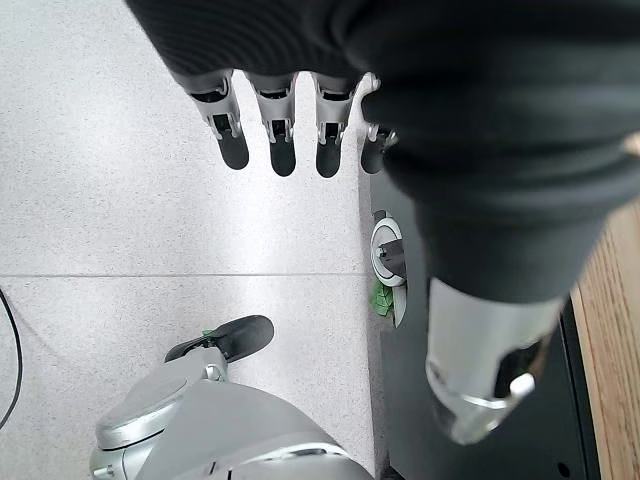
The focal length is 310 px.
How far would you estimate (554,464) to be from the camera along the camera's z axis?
307 mm

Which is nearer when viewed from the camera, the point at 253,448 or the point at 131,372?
the point at 253,448

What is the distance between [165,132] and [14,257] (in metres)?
0.332

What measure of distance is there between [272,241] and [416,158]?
23.04 inches

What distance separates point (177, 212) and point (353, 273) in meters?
0.368

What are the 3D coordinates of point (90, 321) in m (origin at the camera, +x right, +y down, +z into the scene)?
(-0.394, 0.106, 0.524)

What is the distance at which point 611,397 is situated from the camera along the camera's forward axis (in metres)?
0.264

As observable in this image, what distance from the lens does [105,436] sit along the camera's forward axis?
0.237 metres

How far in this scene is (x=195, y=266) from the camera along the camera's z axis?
584mm

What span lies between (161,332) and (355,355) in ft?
1.193

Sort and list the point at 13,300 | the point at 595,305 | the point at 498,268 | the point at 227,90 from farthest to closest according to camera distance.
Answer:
the point at 13,300 → the point at 595,305 → the point at 227,90 → the point at 498,268

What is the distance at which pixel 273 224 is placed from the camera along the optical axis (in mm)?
640

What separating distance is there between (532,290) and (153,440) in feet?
0.922

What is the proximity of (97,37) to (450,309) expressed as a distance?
0.853m

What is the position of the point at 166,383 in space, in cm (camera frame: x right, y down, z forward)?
(-15.1, 11.8, 29.7)

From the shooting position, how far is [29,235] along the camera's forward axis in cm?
52.6

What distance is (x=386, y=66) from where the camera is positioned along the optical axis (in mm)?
57

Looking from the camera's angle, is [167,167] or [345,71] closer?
[345,71]

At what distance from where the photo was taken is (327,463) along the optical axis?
0.468 feet

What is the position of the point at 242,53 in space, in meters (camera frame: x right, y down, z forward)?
(-0.020, -0.048, 0.074)

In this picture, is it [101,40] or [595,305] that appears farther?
[101,40]

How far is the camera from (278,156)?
0.188m

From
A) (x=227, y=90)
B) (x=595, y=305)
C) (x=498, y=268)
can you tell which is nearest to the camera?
(x=498, y=268)
